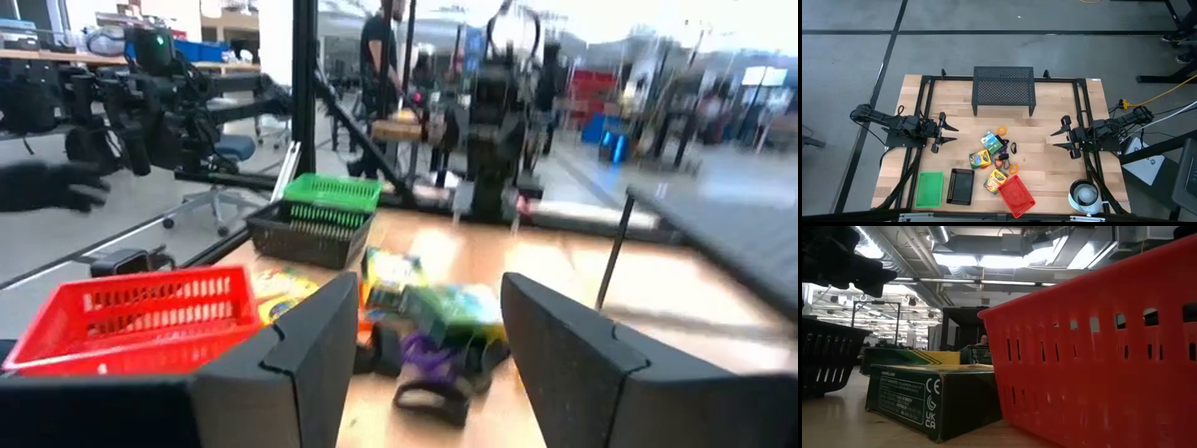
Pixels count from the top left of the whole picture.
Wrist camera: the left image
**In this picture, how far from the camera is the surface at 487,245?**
The surface at 487,245 sits about 64.4 cm away.

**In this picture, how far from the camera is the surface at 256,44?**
The surface at 256,44 sits about 498.3 cm away.

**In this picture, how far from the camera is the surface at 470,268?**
The surface at 470,268 sits about 56.9 cm away.

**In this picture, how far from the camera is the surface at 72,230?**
The surface at 72,230 sits about 248.7 cm away.

